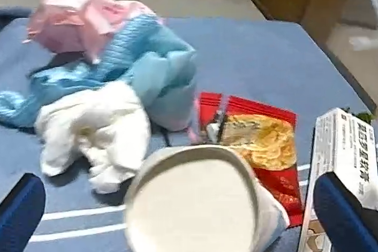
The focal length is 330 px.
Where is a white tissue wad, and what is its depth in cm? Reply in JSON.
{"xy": [94, 135], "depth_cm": 18.2}
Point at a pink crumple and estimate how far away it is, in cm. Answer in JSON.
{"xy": [73, 18], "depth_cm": 20.1}
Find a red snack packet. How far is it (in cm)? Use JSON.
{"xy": [255, 135], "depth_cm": 19.4}
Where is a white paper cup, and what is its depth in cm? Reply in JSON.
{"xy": [191, 216], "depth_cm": 11.0}
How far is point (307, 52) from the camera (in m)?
0.365
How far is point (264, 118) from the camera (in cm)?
19.8
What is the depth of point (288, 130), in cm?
19.5
